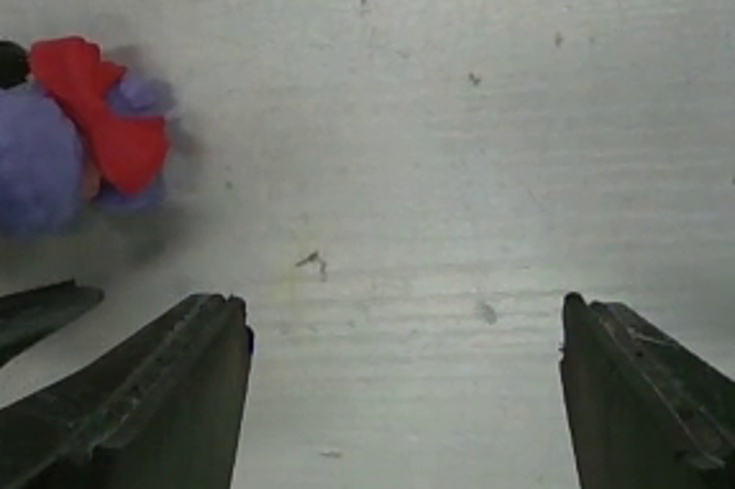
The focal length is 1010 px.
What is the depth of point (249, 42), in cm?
24.7
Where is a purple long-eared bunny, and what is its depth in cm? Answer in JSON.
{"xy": [6, 165], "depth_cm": 21.7}
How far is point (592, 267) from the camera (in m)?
0.222
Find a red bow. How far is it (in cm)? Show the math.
Position in the image: (72, 75)
Edges: (56, 38), (152, 178)
Size in the image = sqrt((152 - 56)^2 + (178 - 38)^2) = 170 px
True size ≈ 4.1 cm
Distance from the camera = focal length * true size / size in the image = 1010 * 4.1 / 170 = 24.4 cm
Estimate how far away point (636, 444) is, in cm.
10.3
